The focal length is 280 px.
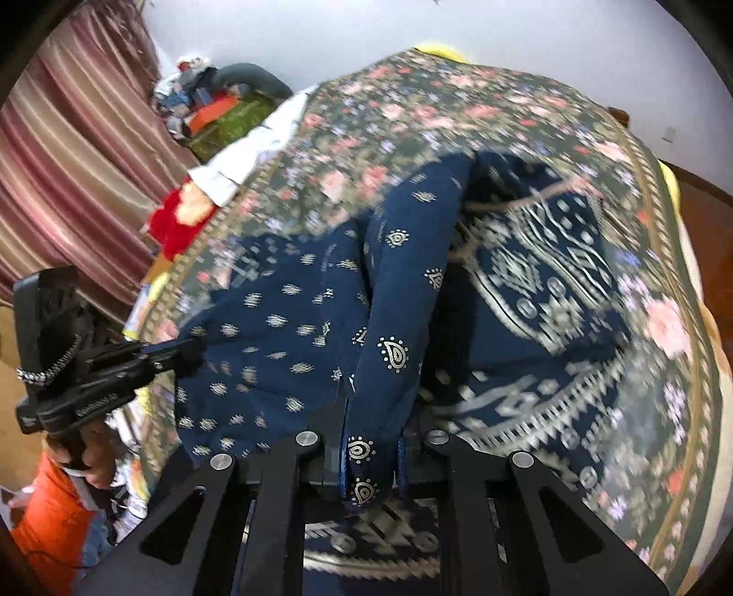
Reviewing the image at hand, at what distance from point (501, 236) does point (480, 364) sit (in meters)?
0.116

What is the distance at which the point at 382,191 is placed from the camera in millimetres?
315

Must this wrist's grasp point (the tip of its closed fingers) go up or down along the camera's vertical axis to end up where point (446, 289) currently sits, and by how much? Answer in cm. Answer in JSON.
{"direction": "up", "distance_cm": 5.2}

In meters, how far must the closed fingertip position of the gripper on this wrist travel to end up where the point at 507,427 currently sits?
0.094

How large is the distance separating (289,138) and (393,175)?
446 mm

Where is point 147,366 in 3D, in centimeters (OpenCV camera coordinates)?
(-15.6, 4.0, 14.9)

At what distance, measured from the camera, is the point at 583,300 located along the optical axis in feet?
0.540

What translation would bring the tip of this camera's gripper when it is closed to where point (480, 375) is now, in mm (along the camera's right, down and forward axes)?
(74, 7, 46)

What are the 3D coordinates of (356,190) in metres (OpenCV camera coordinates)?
(-0.017, -0.159, 0.351)

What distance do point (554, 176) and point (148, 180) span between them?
2012 mm

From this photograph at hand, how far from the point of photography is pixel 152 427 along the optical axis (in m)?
0.352

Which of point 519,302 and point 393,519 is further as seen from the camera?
point 519,302

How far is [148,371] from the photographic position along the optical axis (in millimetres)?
149

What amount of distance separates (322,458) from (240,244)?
40.6 cm

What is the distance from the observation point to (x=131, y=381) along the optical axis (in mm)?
130

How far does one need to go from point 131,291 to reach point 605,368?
6.535ft

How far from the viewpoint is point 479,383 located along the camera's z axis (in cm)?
17.2

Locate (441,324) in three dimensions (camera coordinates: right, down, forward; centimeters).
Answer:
(5.2, 1.1, 19.9)

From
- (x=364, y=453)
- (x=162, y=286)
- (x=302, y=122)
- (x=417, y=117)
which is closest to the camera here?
(x=364, y=453)

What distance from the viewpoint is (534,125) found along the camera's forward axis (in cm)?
28.4

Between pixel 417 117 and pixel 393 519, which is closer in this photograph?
pixel 393 519

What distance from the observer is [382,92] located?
1.578 ft

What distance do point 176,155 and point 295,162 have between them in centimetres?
148.3

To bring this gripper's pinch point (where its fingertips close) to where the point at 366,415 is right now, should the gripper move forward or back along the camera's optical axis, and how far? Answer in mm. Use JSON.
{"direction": "back", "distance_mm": 45}

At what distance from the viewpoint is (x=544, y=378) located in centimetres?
15.7

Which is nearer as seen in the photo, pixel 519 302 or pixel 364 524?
pixel 364 524

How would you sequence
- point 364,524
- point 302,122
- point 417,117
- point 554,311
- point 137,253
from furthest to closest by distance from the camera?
point 137,253 → point 302,122 → point 417,117 → point 554,311 → point 364,524
